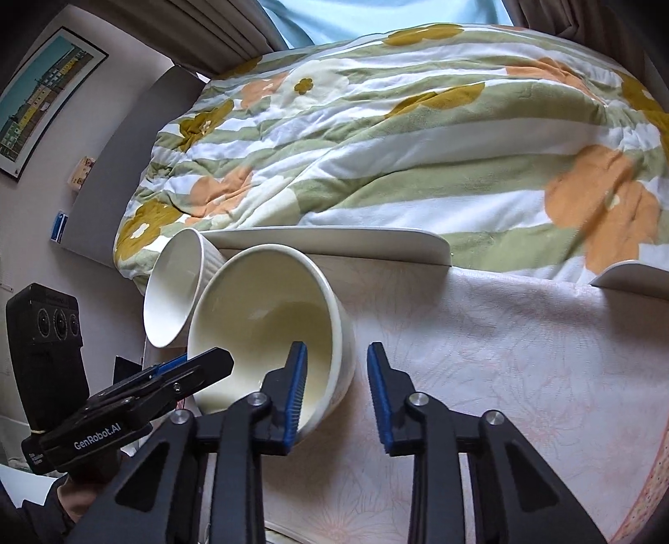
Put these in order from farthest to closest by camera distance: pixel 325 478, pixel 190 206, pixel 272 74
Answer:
pixel 272 74 → pixel 190 206 → pixel 325 478

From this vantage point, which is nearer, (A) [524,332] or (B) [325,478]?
(A) [524,332]

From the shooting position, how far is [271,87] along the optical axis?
68.0 centimetres

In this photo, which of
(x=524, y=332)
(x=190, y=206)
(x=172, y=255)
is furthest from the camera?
(x=190, y=206)

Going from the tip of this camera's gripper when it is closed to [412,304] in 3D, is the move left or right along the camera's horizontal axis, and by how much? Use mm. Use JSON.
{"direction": "right", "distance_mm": 43}

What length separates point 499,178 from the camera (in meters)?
0.30

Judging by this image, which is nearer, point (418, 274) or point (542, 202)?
point (418, 274)

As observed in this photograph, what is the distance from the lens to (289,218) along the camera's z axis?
0.44m

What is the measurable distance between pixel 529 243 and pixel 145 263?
2.529 ft

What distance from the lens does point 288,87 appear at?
24.21 inches

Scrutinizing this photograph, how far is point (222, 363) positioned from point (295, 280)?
0.219 ft

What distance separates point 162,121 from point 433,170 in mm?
1163

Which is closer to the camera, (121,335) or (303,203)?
(303,203)

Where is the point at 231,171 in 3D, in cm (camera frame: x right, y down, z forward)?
(-29.7, -32.4, 64.3)

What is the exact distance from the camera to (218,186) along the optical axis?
0.65 metres

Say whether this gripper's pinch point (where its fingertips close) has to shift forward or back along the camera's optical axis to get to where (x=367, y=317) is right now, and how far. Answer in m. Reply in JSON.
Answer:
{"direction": "forward", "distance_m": 0.024}

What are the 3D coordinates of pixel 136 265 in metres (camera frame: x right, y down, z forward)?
(-0.515, -0.050, 0.521)

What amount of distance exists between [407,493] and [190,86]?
1524 millimetres

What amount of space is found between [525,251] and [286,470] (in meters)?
0.35

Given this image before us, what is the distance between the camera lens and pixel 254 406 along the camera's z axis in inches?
2.92

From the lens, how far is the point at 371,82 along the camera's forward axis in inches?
19.00

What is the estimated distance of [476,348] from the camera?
11.8cm

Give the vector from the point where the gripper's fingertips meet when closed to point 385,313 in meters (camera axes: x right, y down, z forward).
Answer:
(0.028, -0.020, 0.018)

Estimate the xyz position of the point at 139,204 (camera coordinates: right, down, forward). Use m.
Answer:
(-0.690, -0.284, 0.681)

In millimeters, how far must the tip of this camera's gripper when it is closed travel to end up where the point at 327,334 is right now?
29

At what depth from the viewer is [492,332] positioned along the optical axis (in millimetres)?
116

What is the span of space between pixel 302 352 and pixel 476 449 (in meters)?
0.08
